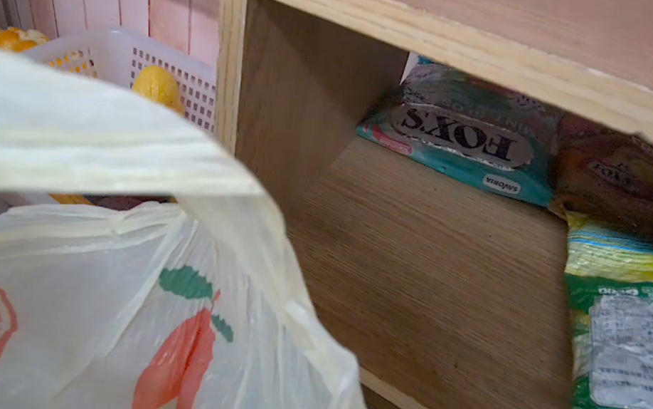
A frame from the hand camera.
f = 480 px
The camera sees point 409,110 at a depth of 37 centimeters.
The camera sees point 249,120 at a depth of 20 centimeters.
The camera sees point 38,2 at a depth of 68 centimeters.
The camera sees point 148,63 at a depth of 57 centimeters.
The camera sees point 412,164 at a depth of 36 centimeters.
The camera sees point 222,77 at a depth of 18 centimeters.
